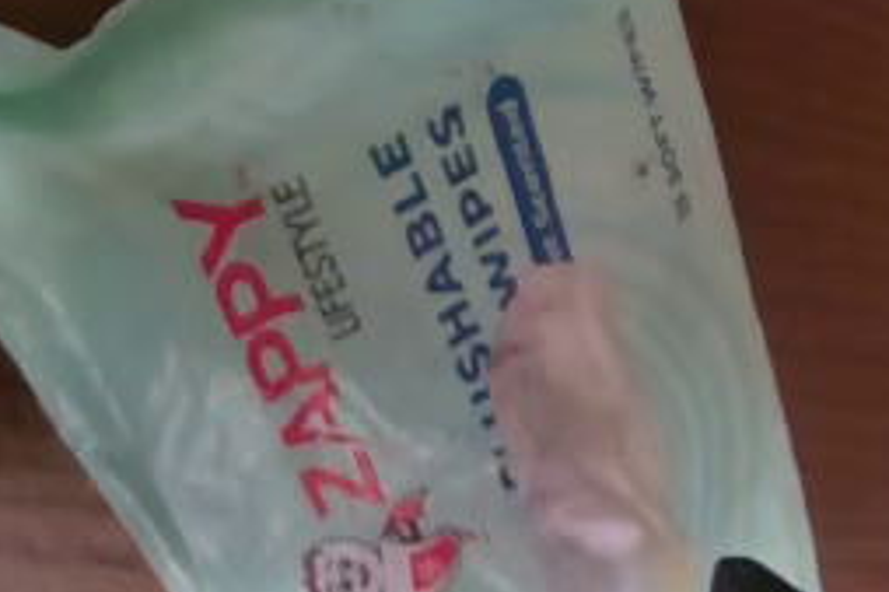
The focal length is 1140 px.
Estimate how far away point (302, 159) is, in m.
0.098
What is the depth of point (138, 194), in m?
0.096
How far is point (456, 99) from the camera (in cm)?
10.1
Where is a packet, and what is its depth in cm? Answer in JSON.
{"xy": [334, 222], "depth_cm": 9.9}
